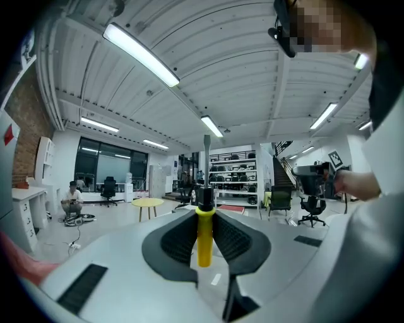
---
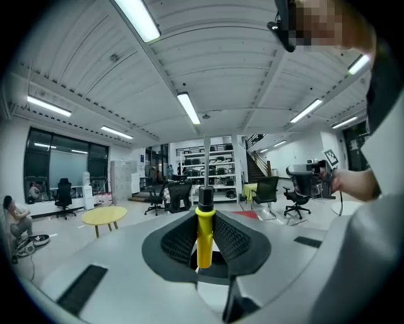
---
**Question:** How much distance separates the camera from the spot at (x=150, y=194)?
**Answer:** Roughly 2.45 metres.

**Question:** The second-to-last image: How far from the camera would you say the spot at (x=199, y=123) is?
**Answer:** Close to 3.02 metres.

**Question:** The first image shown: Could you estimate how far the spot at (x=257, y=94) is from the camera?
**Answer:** Its depth is about 1.67 metres.

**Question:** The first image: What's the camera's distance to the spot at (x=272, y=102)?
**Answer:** That's 1.79 metres.

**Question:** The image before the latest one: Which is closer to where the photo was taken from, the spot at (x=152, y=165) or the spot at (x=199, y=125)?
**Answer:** It looks like the spot at (x=199, y=125) is nearer.

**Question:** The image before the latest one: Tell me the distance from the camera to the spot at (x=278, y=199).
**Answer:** Roughly 1.82 metres from the viewpoint.

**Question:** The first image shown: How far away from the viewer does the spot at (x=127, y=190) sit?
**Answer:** Maybe 3.47 metres.

